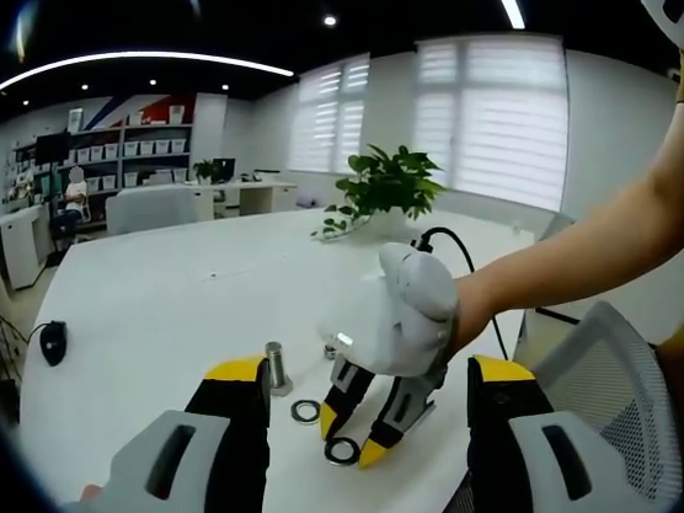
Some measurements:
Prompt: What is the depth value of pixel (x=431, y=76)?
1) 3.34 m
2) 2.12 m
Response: 2) 2.12 m

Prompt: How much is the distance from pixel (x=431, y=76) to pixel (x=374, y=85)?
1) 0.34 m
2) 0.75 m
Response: 2) 0.75 m

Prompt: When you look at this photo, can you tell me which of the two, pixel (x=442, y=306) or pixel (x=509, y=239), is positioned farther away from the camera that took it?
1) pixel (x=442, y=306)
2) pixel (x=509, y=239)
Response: 2) pixel (x=509, y=239)

